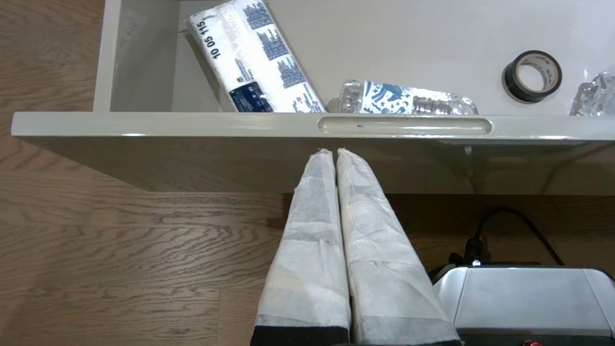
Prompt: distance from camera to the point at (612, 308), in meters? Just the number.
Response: 0.580

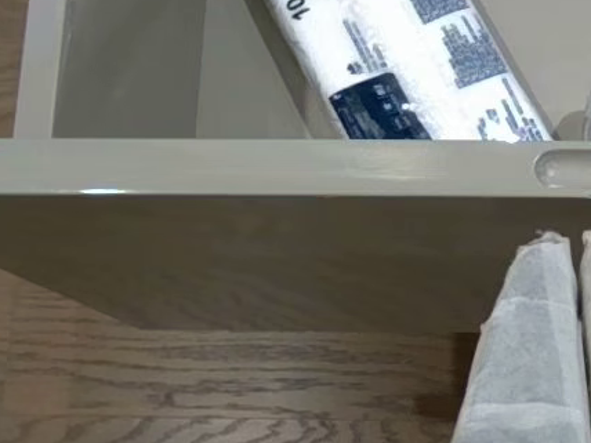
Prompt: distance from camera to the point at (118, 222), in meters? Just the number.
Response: 0.308

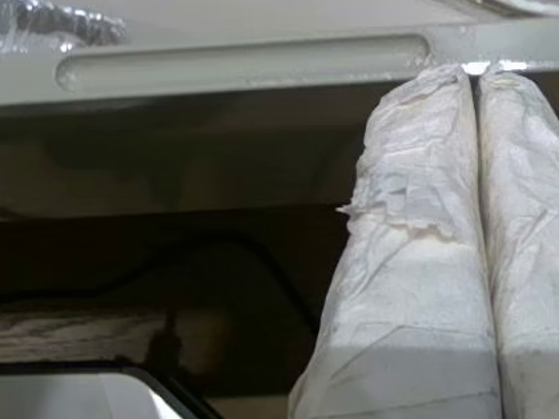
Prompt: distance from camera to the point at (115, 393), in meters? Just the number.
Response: 0.624

